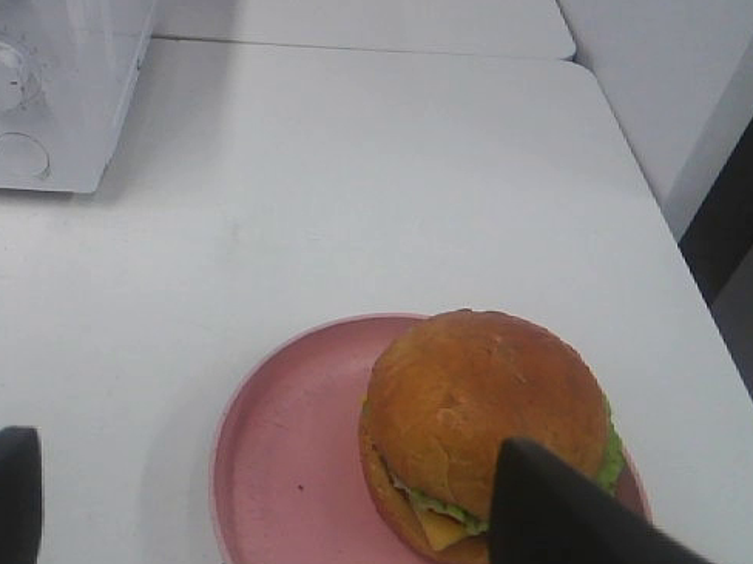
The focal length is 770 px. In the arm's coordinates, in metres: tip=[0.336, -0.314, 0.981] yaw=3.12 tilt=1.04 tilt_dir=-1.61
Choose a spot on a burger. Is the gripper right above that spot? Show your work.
Burger: at (483, 432)
Where the gripper would land: below the image
Offset right in the image ~ 0.090 m
Offset up in the image ~ 0.093 m
Image right, in the arm's axes = (cos(yaw), sin(yaw)) = (cos(3.12), sin(3.12)) = (-1.000, 0.022)
Image up, in the arm's axes = (-sin(yaw), cos(yaw)) = (-0.022, -1.000)
Move = offset right * image right + offset up * image up = 0.090 * (-1.000, 0.022) + 0.093 * (-0.022, -1.000) = (-0.092, -0.091) m
New position = tip + move = (0.336, -0.314) + (-0.092, -0.091) = (0.244, -0.405) m
Distance to move = sqrt((-0.092)**2 + (-0.091)**2) = 0.129 m
Lined up (within 0.02 m)? 0.129 >= 0.02, so no
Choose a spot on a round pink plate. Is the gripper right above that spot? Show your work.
Round pink plate: at (292, 537)
Where the gripper would land: below the image
Offset right in the image ~ 0.022 m
Offset up in the image ~ 0.085 m
Image right, in the arm's axes = (cos(yaw), sin(yaw)) = (cos(3.12), sin(3.12)) = (-1.000, 0.022)
Image up, in the arm's axes = (-sin(yaw), cos(yaw)) = (-0.022, -1.000)
Move = offset right * image right + offset up * image up = 0.022 * (-1.000, 0.022) + 0.085 * (-0.022, -1.000) = (-0.024, -0.085) m
New position = tip + move = (0.336, -0.314) + (-0.024, -0.085) = (0.312, -0.399) m
Distance to move = sqrt((-0.024)**2 + (-0.085)**2) = 0.088 m
Lined up (within 0.02 m)? 0.088 >= 0.02, so no
